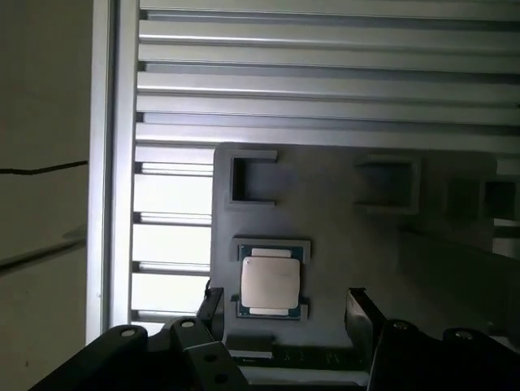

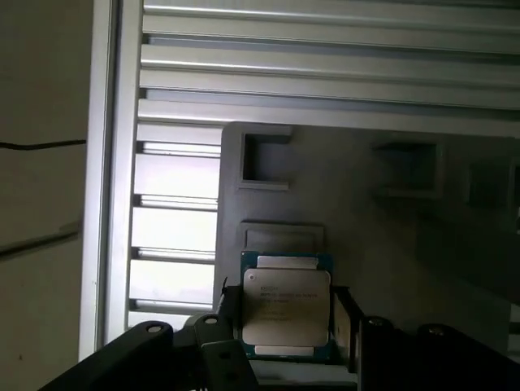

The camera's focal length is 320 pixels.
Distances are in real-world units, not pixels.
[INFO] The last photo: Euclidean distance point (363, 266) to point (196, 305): 12.7 cm
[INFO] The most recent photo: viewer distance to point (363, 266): 23.2 cm
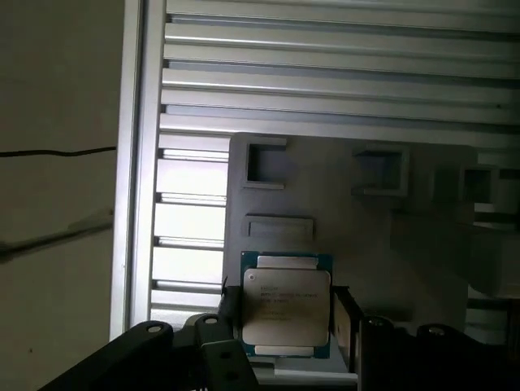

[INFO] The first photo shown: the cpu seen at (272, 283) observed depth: 23.3 cm
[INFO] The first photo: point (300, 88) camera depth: 24.9 cm
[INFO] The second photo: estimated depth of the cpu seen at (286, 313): 15.5 cm
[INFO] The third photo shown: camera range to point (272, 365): 27.4 cm
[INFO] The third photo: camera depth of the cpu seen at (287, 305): 15.5 cm
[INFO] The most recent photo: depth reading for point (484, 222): 28.5 cm
